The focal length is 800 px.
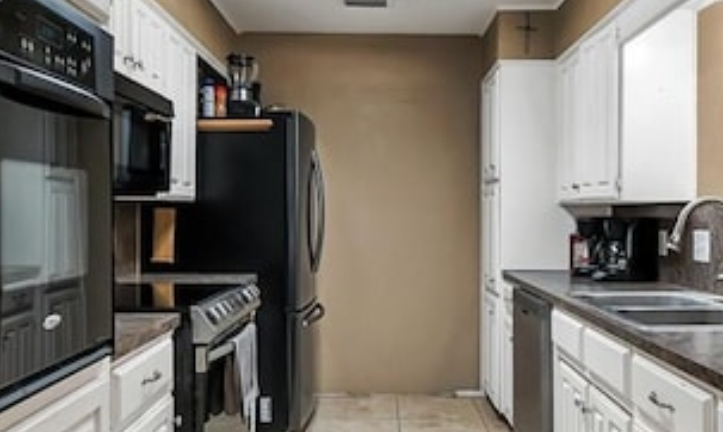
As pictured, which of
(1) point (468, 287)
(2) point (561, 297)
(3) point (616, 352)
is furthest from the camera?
(1) point (468, 287)

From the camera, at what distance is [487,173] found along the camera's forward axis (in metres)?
5.18

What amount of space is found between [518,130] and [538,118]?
14 cm

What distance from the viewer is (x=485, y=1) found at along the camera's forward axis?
4838mm

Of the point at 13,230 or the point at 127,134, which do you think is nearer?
the point at 13,230

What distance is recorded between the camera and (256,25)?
5.52 m

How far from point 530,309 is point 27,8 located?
8.85 ft

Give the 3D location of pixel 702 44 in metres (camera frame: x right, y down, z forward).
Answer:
(1.47, -0.74, 3.46)

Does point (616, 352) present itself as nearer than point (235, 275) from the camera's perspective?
Yes

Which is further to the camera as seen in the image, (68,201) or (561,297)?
(561,297)

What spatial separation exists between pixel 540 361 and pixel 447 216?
2.35 metres

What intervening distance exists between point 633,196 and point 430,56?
97.5 inches

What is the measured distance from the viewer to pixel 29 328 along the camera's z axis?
4.49 ft

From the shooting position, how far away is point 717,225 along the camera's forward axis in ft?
10.2

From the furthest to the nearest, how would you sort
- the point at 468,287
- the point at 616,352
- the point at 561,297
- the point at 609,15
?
the point at 468,287 → the point at 609,15 → the point at 561,297 → the point at 616,352

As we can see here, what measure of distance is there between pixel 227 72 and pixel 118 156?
2696mm

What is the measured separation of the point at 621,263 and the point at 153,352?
7.95ft

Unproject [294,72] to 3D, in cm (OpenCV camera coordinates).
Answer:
(-46, -100, 571)

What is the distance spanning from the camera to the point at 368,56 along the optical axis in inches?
225

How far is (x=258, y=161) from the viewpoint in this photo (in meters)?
4.39

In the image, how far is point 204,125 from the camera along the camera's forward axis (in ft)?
14.6

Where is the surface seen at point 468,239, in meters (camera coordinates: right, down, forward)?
(0.77, 0.17, 5.70)

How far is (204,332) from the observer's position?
8.60 ft
